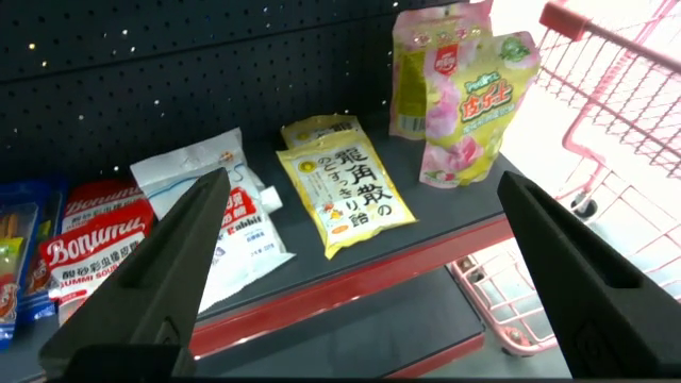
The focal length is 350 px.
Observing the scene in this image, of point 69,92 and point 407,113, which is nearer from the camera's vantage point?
point 69,92

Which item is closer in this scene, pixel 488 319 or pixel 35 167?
pixel 35 167

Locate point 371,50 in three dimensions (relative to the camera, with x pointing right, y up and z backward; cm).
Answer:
(5.7, 23.4, -55.4)

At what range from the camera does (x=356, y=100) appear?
61.3 centimetres

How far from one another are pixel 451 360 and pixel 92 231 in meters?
0.716

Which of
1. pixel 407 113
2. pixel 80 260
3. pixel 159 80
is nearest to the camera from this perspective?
pixel 80 260

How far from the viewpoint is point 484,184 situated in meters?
0.520

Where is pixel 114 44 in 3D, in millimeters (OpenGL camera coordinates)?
(-263, 185, -419)

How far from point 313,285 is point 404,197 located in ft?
0.605

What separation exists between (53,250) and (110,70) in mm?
225

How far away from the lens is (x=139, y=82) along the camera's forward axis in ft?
1.509

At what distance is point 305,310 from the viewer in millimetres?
429

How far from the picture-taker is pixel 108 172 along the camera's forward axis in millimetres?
532

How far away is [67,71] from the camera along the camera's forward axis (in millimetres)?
422

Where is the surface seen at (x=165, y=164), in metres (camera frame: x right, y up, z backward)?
(-0.223, 0.045, -0.461)

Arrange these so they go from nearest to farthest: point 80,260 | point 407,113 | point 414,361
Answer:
point 80,260
point 407,113
point 414,361

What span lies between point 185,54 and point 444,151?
0.363m

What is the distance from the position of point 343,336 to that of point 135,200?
0.503 meters

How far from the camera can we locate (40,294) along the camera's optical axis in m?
0.400

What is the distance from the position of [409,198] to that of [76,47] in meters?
0.452

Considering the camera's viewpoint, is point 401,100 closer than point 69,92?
No

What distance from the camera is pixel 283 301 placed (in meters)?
0.413

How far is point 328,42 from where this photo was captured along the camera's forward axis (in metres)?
0.517
